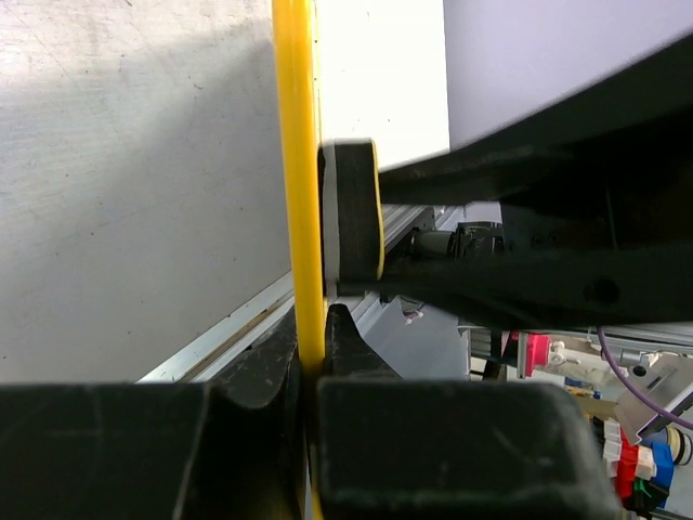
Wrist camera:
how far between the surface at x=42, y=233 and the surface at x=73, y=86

74 mm

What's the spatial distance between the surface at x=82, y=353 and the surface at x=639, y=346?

891 mm

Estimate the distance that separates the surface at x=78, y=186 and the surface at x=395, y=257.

416 mm

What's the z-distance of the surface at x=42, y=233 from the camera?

201 mm

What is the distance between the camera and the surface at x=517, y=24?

667 mm

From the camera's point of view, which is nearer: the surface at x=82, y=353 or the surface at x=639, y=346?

The surface at x=82, y=353

